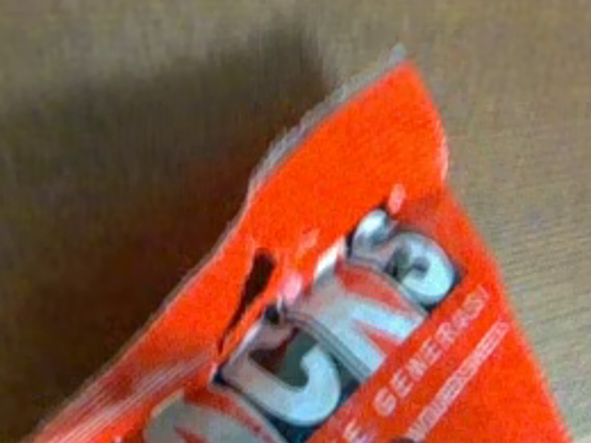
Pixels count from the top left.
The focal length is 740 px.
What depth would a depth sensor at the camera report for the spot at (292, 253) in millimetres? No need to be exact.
about 118 millimeters
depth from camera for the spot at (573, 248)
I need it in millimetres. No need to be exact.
about 201 millimeters
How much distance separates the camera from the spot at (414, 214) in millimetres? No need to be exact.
about 136 millimeters
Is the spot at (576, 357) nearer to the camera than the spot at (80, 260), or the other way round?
the spot at (80, 260)
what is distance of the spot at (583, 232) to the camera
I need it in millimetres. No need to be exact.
about 204 millimeters
